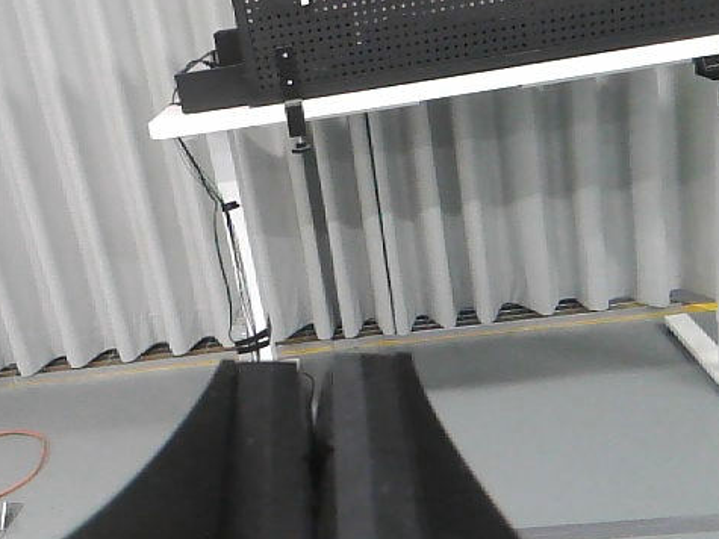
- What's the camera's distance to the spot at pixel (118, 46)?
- ~1.88 meters
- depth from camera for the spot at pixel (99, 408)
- ~2.00 meters
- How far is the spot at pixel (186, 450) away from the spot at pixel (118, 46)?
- ~1.99 meters
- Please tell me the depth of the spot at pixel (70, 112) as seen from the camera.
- ~1.96 meters
